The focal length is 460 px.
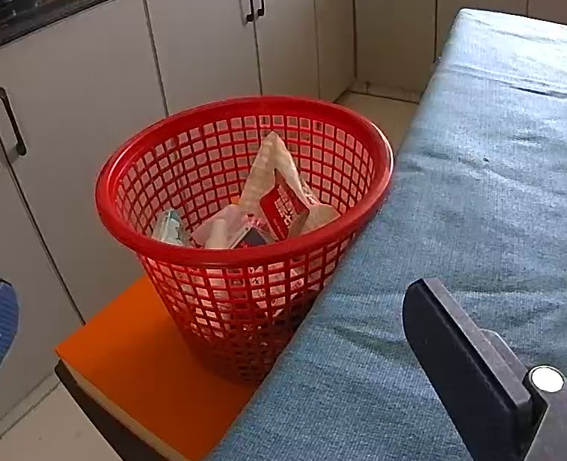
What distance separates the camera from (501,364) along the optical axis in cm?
8.2

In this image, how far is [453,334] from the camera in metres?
0.095

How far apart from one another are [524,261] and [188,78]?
0.922 meters

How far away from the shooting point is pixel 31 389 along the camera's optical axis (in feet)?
2.840

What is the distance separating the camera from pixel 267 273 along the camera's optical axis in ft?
0.850

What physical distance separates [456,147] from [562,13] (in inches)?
59.55

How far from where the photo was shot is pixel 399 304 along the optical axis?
0.222 metres

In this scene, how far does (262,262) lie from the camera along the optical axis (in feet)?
0.797

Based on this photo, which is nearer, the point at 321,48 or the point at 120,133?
the point at 120,133

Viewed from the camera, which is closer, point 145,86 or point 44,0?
point 44,0

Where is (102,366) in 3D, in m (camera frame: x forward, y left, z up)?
(0.392, 0.161, -0.132)

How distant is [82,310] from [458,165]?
2.873ft

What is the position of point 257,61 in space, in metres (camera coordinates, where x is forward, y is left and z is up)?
(1.230, 0.066, 0.472)

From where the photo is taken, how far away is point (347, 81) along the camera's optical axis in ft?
6.239

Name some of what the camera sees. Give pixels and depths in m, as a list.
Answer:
- orange stool (138, 368): 0.392 m
- red basket (244, 173): 0.426 m

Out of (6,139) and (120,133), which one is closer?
(6,139)

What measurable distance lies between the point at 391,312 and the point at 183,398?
0.752ft

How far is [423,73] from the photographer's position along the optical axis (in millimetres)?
1774
